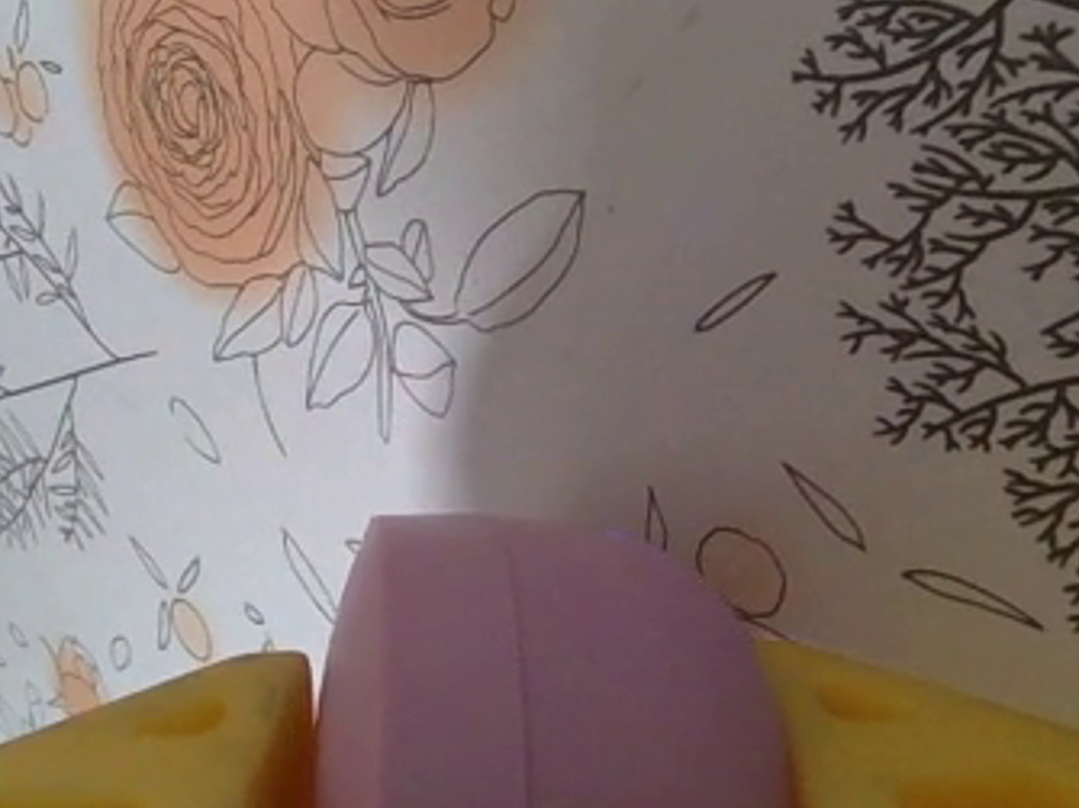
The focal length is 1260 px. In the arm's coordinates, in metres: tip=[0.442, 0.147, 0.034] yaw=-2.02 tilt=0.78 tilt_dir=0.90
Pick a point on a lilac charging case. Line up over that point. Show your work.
Lilac charging case: at (545, 761)
Spot straight below the gripper: (687, 590)
Offset right in the picture ≈ 0.014 m, after correcting for the viewing angle (in raw pixels, the point is left of the landing spot)
Offset up in the picture ≈ 0.011 m, after correcting for the viewing angle (in raw pixels, the point is below the landing spot)
Picture right, in the arm's axes = (cos(yaw), sin(yaw)) = (cos(-2.02), sin(-2.02)) = (-0.434, -0.901)
Picture up, in the arm's axes = (-sin(yaw), cos(yaw)) = (0.901, -0.434)
Move = offset right · picture right + offset up · picture up = 0.014 · (-0.434, -0.901) + 0.011 · (0.901, -0.434) = (0.004, -0.017) m
Target = tip + move = (0.442, 0.147) + (0.004, -0.017) = (0.446, 0.130) m
Length of the move = √(0.004² + (-0.017)²) = 0.017 m
Already lined up (within 0.02 m)? 0.017 < 0.02, so yes
